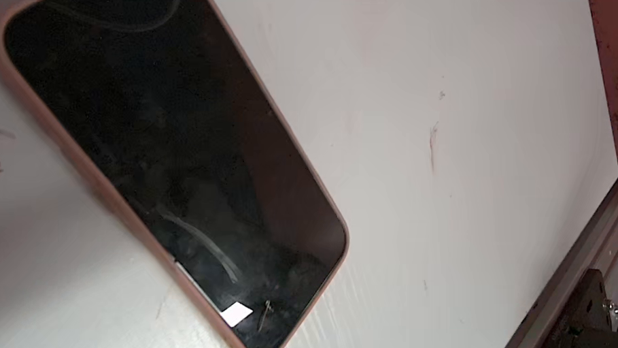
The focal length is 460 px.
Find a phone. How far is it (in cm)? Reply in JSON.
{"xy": [120, 56], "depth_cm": 15.6}
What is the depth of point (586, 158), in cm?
47.3
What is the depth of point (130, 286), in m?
0.162
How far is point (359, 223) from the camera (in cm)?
24.2
